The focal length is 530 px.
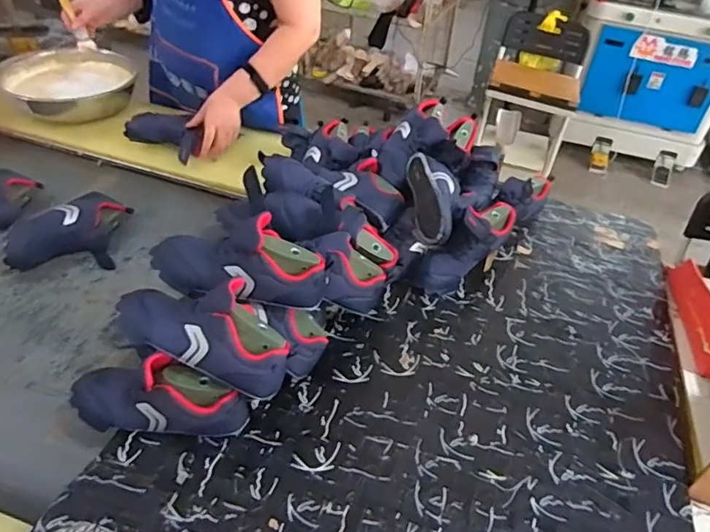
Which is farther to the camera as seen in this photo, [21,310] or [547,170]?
[547,170]

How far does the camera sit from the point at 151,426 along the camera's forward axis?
74.9cm

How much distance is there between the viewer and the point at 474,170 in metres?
1.18

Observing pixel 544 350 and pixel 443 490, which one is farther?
pixel 544 350

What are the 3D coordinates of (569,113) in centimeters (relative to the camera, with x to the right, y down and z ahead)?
(97.7, -68.8, 237.4)

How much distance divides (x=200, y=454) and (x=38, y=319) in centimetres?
47.6

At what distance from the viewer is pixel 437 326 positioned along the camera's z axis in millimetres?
945

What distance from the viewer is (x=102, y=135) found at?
4.657 ft

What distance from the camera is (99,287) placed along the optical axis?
1.08 metres

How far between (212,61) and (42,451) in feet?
3.25

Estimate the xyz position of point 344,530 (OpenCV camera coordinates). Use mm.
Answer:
(-12, 332, 661)

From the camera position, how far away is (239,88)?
129.2 centimetres

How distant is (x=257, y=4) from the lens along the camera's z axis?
1.29m

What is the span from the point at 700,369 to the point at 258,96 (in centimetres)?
111.1

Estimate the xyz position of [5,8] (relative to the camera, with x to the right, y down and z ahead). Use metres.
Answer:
(-1.226, -0.906, 1.989)

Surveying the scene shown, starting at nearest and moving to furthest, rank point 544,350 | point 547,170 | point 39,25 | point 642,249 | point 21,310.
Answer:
point 544,350, point 21,310, point 642,249, point 39,25, point 547,170

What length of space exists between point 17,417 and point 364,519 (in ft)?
1.83

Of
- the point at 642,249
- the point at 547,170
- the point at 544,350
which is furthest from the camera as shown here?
the point at 547,170

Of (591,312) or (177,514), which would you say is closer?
(177,514)

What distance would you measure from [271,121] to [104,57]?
49.4 centimetres

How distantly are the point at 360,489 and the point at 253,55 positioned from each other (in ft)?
3.49

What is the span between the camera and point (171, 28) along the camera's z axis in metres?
1.35

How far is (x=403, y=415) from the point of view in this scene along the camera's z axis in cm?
80.4
